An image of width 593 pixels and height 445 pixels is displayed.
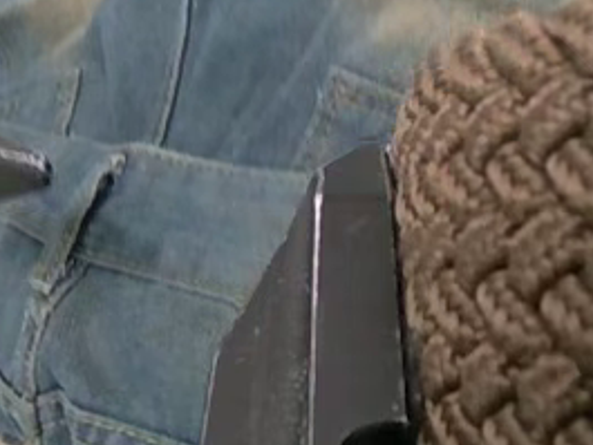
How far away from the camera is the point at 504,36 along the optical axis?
0.067m

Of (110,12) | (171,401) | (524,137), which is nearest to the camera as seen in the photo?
(524,137)

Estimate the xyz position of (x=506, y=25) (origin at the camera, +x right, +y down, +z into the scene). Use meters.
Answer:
(0.017, -0.016, 0.067)

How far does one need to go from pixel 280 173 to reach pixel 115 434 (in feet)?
0.296

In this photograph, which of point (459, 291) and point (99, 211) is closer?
point (459, 291)

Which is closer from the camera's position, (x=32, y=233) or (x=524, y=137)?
(x=524, y=137)

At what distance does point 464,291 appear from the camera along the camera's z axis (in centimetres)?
6.2

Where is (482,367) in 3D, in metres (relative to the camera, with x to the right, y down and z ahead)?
(0.013, 0.010, 0.060)

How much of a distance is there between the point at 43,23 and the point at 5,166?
209 millimetres

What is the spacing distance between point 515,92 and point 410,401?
0.024 meters

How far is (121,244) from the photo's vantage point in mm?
292

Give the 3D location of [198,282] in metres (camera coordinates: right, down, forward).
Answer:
(-0.029, 0.018, 0.264)

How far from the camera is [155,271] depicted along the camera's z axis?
0.277 m

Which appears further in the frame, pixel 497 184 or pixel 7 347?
pixel 7 347

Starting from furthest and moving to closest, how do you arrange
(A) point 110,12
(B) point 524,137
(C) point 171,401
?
(A) point 110,12 → (C) point 171,401 → (B) point 524,137

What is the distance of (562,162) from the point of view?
0.059 metres

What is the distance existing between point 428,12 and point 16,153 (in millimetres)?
131

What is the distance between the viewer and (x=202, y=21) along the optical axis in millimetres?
337

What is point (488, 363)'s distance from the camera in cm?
6.0

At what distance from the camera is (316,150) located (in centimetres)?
28.2

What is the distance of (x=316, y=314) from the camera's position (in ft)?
0.224
